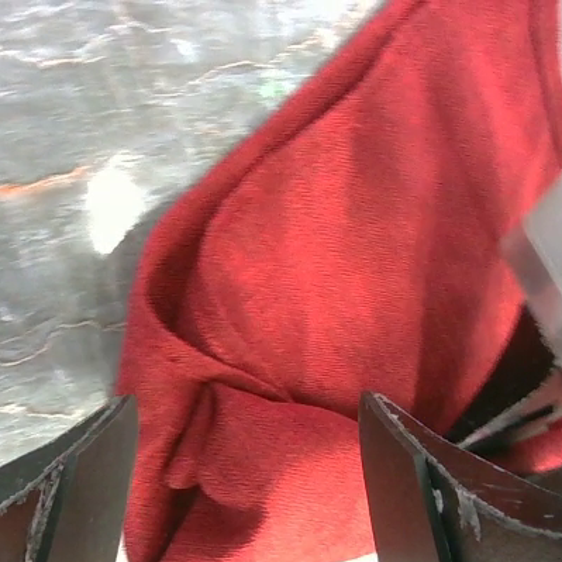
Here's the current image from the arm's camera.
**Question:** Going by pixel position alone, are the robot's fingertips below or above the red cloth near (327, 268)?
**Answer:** Below

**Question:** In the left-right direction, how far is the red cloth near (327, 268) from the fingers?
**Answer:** Right: 27 mm

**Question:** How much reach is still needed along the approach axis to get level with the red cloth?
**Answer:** 59 mm

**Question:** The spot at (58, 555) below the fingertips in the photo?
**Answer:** Yes

